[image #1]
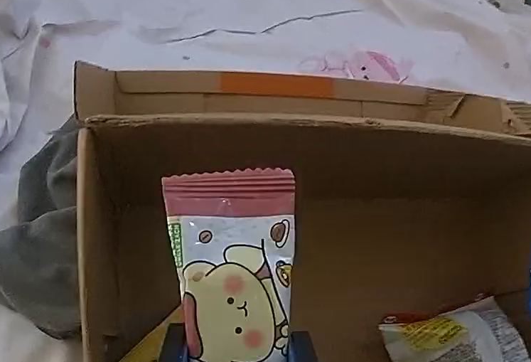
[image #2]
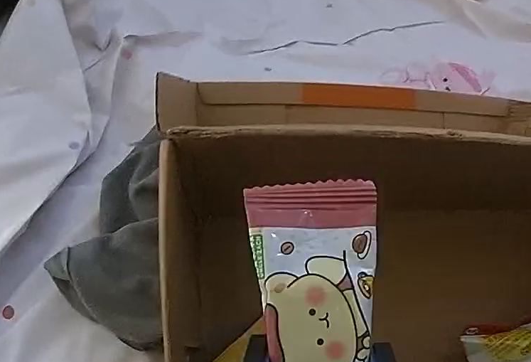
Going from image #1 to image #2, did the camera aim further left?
yes
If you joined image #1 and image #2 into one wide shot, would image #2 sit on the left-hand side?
yes
